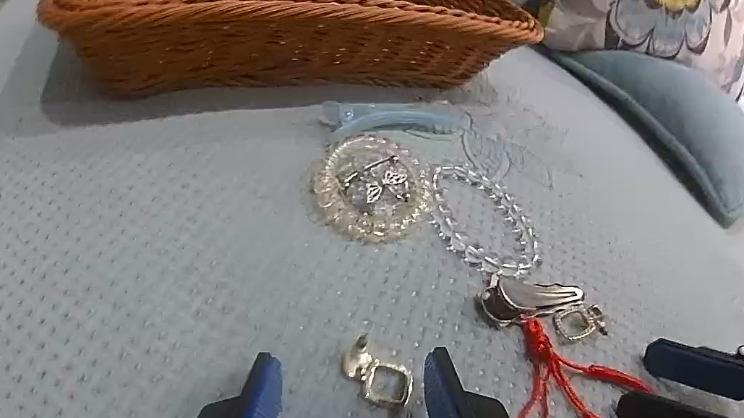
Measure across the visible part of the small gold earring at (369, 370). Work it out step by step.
Physical size: about 2.6 cm
Edges: (345, 349), (407, 403)
Size in pixels = sqrt((407 - 345)^2 + (403 - 349)^2) = 82 px
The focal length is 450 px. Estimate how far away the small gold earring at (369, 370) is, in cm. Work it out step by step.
Distance = focal length * physical size / size in pixels = 450 * 2.6 / 82 = 14.3 cm
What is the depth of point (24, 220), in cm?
14.0
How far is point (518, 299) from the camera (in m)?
0.154
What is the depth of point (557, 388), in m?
0.146
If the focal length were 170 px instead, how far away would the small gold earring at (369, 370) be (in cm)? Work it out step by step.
Distance = focal length * physical size / size in pixels = 170 * 2.6 / 82 = 5.4 cm
